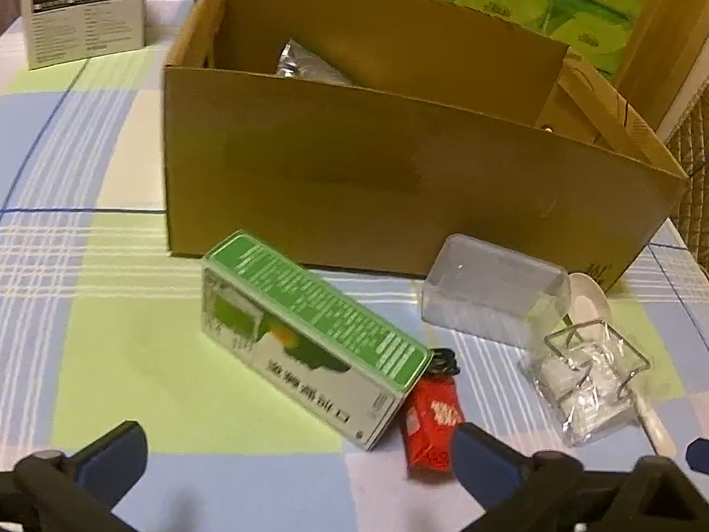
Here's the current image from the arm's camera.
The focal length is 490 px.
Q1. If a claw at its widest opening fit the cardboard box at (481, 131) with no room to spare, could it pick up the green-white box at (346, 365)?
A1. Yes.

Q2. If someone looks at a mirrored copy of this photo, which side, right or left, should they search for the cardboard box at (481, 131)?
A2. Left.

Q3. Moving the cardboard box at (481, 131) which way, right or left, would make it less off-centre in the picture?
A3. Left.

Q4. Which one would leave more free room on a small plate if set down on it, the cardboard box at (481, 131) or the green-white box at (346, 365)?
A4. The green-white box.

